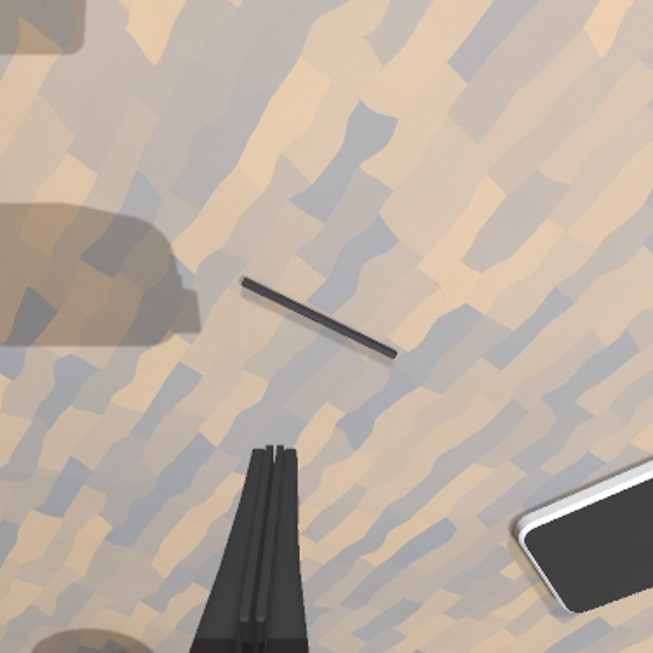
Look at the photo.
**Question:** Is the camera more than 0.2 m away from the point at (303, 540)?
**Answer:** Yes

**Question:** Does the point at (270, 161) fall at a range of less than 0.3 m from the camera?
**Answer:** Yes

**Question:** I'd like the distance from the camera to the point at (237, 93). Report lengths in metres. Digits only.
**Answer:** 0.152

**Question:** Estimate how far from the lens the point at (323, 286) is. Report lengths in metres. Digits only.
**Answer:** 0.181

**Question:** the depth at the point at (228, 171) in metres? Digits only.
**Answer:** 0.162

**Question:** which is deeper the point at (531, 279) or the point at (75, 96)
**Answer:** point at (531, 279)

